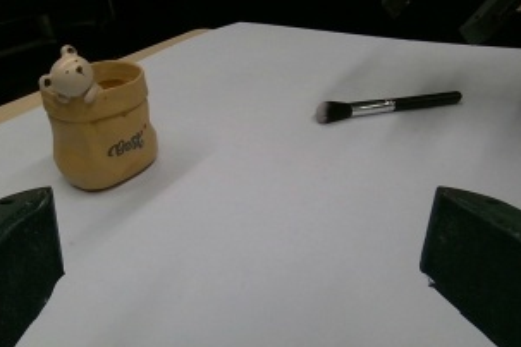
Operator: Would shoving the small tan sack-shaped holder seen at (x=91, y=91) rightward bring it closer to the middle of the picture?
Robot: yes
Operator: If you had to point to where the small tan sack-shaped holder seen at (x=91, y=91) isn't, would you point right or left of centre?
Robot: right
